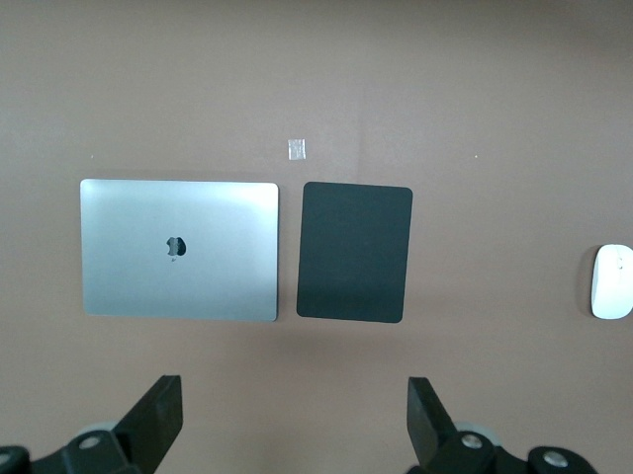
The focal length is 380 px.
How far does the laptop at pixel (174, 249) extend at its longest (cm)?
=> 30.3 centimeters
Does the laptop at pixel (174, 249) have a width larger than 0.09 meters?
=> yep
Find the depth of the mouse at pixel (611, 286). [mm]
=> 558 millimeters
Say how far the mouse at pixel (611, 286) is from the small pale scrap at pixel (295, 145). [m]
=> 0.510 meters
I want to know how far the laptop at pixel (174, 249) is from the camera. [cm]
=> 57.9 centimeters
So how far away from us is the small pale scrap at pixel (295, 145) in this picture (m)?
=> 0.568 meters
